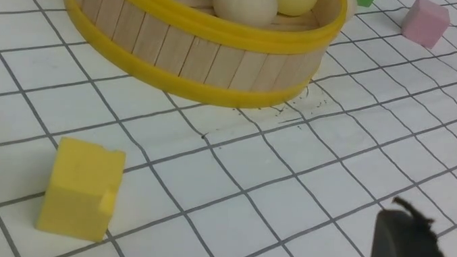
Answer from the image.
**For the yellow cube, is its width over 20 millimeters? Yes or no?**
yes

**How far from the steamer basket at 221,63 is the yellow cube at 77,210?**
154 millimeters

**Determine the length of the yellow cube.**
47 millimeters

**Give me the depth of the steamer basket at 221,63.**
409 millimeters

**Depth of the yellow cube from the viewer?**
298 millimeters

